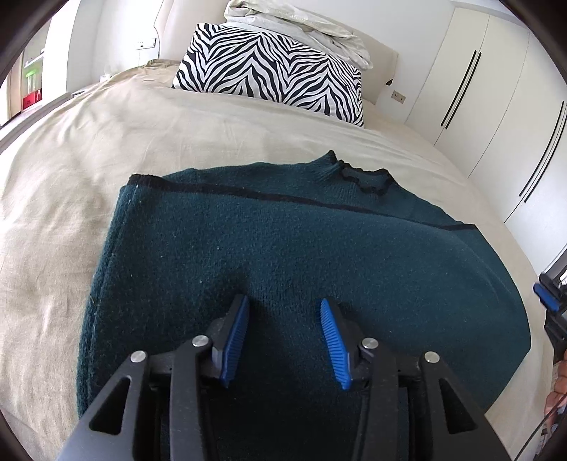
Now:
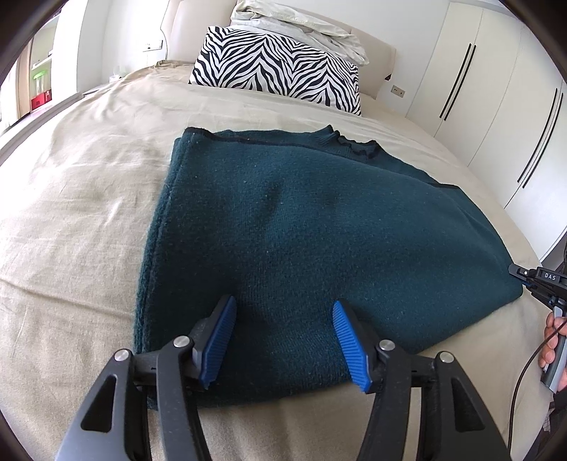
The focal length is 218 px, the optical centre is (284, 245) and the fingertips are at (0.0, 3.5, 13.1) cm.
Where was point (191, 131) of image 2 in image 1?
[135, 181]
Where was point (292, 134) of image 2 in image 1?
[280, 168]
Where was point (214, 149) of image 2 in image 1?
[163, 210]
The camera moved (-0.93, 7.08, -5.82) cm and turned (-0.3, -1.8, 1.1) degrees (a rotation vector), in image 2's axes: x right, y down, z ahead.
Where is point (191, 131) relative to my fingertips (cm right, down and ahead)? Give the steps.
Same point in image 1: (135, 181)
Lens distortion: too large to triangulate
Depth by eye: about 18.4 cm
Right of the camera: about -9.4 cm
Down from the camera: about -11.6 cm
Offset = (right, down, depth) - fingertips = (-9.4, -11.6, 18.4) - (0.0, 3.5, 13.1) = (-9.4, -15.1, 5.3) cm
If I closed now, would that point be between the fingertips? no
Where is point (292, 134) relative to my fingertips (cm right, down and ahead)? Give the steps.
Same point in image 1: (280, 168)
Lens distortion: too large to triangulate
Depth by eye: about 26.1 cm
Right of the camera: about 1.0 cm
Down from the camera: about -14.7 cm
Offset = (right, down, depth) - fingertips = (1.0, -14.7, 26.1) - (0.0, 3.5, 13.1) = (1.0, -18.2, 13.0) cm
If I closed now, would that point be between the fingertips? no
